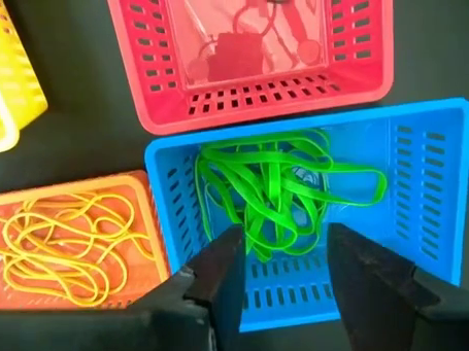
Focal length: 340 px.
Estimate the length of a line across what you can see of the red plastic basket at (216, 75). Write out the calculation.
Real size ~ 11.4 cm
Opposite edges: (126, 67), (393, 67)
Apparent size = 393 - 126 = 267 px
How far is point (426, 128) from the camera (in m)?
0.180
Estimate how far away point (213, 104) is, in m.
0.167
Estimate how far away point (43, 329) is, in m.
0.035
